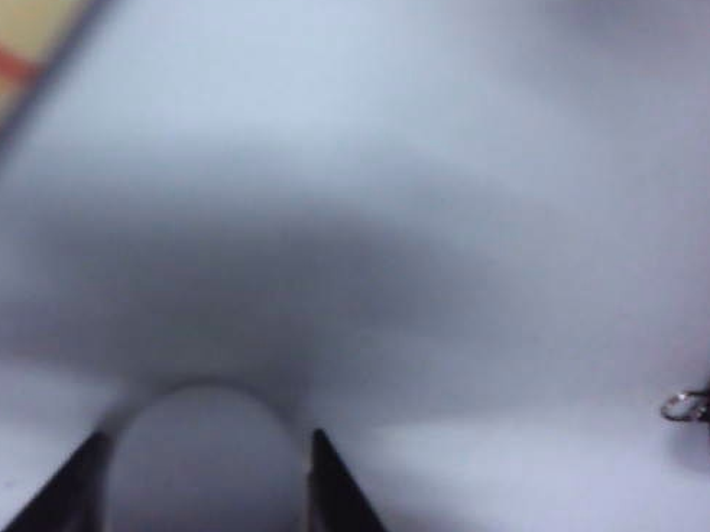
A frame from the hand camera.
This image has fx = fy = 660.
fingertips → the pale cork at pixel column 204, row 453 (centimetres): 0.8
